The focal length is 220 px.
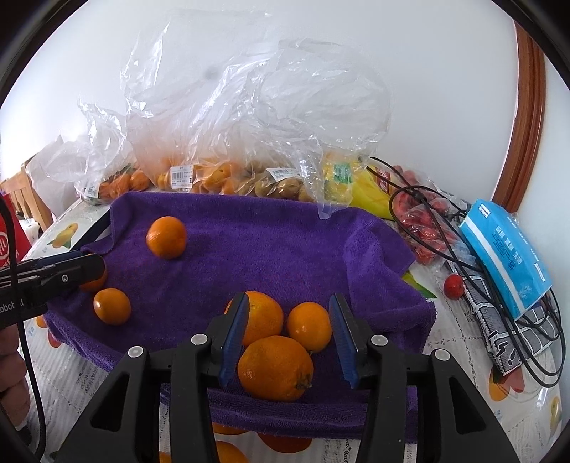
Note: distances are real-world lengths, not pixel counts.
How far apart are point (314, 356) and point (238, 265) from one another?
112 millimetres

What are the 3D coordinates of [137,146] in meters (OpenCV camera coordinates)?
(-0.198, -0.125, 0.215)

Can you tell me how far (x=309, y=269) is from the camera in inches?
8.26

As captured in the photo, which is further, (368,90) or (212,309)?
(212,309)

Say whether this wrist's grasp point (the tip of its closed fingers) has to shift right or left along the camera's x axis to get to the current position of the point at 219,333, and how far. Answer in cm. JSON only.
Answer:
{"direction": "left", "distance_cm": 2.9}

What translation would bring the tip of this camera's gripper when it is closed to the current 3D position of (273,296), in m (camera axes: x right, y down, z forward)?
(-0.015, 0.009, 0.053)

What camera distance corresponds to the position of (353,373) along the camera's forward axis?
2.44 inches

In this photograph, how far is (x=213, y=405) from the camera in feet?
0.29

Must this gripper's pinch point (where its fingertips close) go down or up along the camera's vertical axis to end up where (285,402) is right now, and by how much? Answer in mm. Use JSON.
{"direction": "down", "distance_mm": 49}

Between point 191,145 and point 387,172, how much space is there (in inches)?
11.86

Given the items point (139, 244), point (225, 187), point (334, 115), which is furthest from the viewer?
point (225, 187)

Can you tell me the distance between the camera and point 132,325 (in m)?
0.14

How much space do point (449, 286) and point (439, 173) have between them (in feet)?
0.93

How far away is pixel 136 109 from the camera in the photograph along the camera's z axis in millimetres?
124

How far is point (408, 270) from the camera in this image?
21.2 cm

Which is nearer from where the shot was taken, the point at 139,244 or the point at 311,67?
the point at 311,67

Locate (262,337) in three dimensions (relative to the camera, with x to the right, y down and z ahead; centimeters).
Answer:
(-1.8, 6.1, 13.0)

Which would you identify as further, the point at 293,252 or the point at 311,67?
the point at 293,252

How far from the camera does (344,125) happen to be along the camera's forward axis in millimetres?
196

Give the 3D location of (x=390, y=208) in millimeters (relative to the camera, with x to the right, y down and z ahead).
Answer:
(120, -40, 241)

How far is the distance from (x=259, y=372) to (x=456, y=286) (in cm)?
21.1

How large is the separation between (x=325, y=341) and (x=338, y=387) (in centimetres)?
3.5

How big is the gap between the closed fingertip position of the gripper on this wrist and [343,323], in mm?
51

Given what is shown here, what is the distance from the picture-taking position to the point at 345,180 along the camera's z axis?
0.27 meters

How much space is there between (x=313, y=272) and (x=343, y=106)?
0.16 metres

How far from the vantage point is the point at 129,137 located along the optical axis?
0.19m

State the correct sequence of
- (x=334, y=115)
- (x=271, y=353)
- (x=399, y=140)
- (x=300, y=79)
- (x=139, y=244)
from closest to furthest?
(x=271, y=353), (x=300, y=79), (x=334, y=115), (x=139, y=244), (x=399, y=140)
